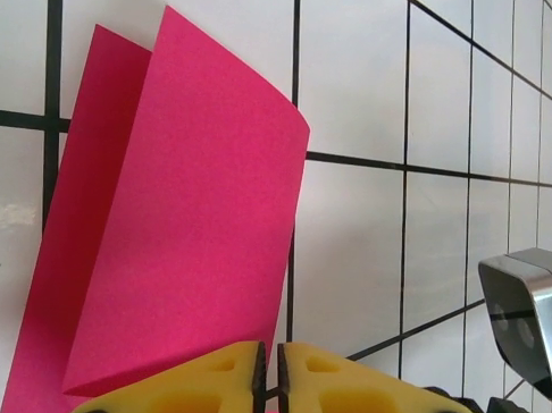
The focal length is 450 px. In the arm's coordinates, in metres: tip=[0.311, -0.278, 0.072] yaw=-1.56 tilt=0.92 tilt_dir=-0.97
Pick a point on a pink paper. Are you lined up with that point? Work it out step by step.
Pink paper: pixel (185, 284)
Going straight down, the gripper lands at: (124, 312)
Gap right in the picture ~ 0.024 m
Gap up in the picture ~ 0.005 m
Picture right, in the arm's axes = (cos(yaw), sin(yaw)) = (cos(-1.56), sin(-1.56)) = (0.011, -1.000)
Picture up, in the arm's axes = (-sin(yaw), cos(yaw)) = (1.000, 0.011)
Move = gap right * picture right + gap up * picture up = 0.024 * (0.011, -1.000) + 0.005 * (1.000, 0.011) = (0.005, -0.024) m
Target = tip + move = (0.311, -0.278) + (0.005, -0.024) = (0.316, -0.302) m
Length of the move = sqrt(0.005**2 + (-0.024)**2) = 0.025 m
Lined up (within 0.02 m)? 0.025 >= 0.02, so no
